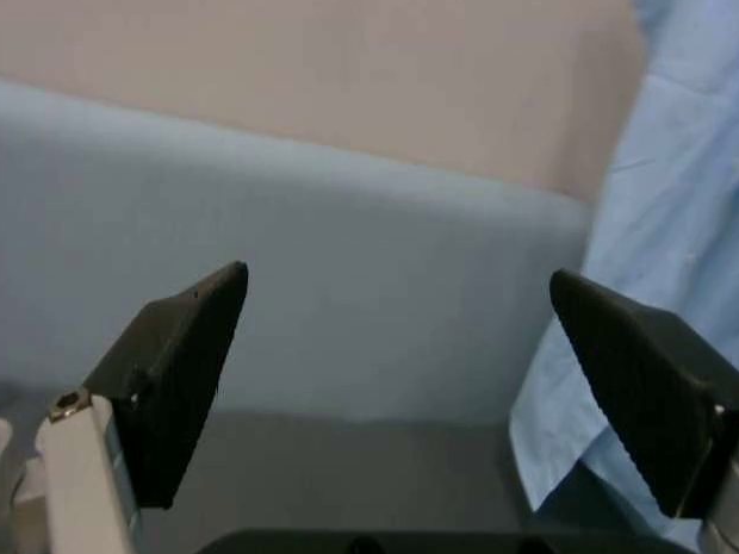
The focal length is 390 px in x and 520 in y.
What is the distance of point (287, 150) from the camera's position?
2.089 feet

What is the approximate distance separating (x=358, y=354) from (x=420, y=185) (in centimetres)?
26.8

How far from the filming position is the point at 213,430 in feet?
2.250

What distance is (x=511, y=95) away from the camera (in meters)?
0.678

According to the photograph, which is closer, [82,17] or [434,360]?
[82,17]

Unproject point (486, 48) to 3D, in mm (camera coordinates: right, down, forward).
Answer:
(197, -288, 651)

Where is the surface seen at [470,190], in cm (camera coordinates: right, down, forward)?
(18.2, -11.8, 70.2)

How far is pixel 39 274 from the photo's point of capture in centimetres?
64.3

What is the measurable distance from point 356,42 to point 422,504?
0.588m

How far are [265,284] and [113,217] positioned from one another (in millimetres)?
254

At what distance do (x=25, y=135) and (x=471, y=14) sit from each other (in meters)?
0.706

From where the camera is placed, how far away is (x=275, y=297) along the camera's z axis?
70.3 cm

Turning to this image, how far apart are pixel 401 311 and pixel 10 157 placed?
653 mm

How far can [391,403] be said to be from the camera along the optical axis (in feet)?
2.619

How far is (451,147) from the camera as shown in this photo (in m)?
0.686

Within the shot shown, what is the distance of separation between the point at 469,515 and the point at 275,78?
63.8cm

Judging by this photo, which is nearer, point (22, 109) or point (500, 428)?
point (22, 109)

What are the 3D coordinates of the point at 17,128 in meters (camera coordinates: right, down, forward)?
(-0.526, -0.167, 0.570)

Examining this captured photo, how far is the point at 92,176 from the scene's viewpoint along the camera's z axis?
0.602 m

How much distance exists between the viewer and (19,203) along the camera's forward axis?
0.604m
